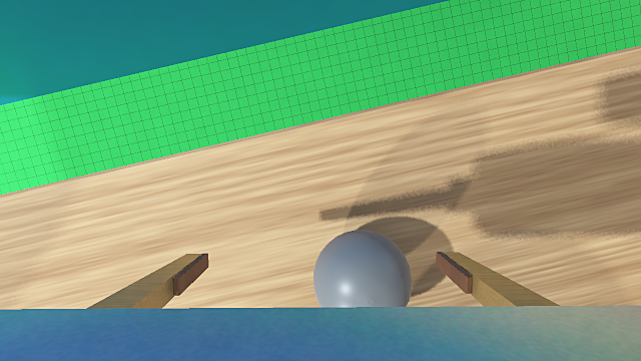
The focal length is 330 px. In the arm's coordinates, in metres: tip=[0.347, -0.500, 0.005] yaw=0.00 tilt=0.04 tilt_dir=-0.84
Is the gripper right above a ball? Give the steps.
Ball: at (362, 272)
Going straight down, the gripper lands at: (319, 224)
Offset right in the picture ≈ 0.020 m
Offset up in the picture ≈ -0.012 m
Picture right, in the arm's axes = (cos(yaw), sin(yaw)) = (cos(0.00), sin(0.00)) = (1.000, 0.000)
Picture up, in the arm's axes = (-sin(yaw), cos(yaw)) = (0.000, 1.000)
Move = offset right × picture right + offset up × picture up = 0.020 × (1.000, 0.000) + (-0.012) × (0.000, 1.000) = (0.020, -0.012) m
Goal = tip + move = (0.347, -0.500) + (0.020, -0.012) = (0.367, -0.512) m
Distance to move = √(0.020² + (-0.012)²) = 0.023 m
Lined up (within 0.02 m)? 0.023 ≥ 0.02, so no
